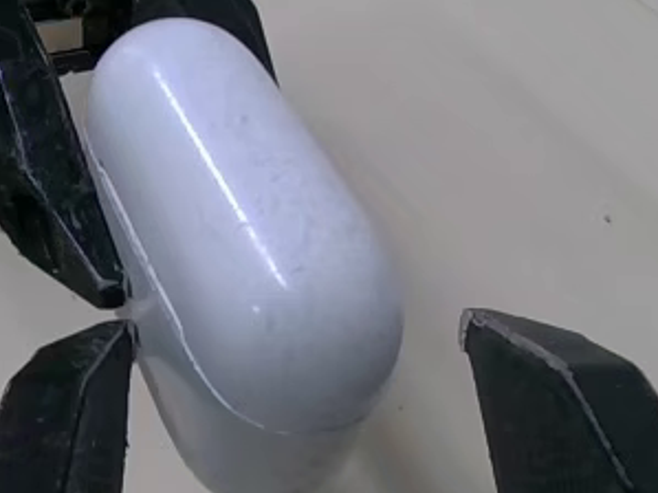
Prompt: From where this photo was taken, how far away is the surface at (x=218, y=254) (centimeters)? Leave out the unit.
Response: 8.7

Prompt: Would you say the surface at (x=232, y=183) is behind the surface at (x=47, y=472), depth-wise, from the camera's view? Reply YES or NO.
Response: YES

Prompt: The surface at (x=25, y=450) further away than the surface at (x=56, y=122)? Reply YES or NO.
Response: NO

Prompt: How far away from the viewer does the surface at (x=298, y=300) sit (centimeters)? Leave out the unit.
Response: 8.4

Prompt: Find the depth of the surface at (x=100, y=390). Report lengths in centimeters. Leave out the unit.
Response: 7.9

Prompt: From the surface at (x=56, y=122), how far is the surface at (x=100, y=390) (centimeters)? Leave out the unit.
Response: 4.3

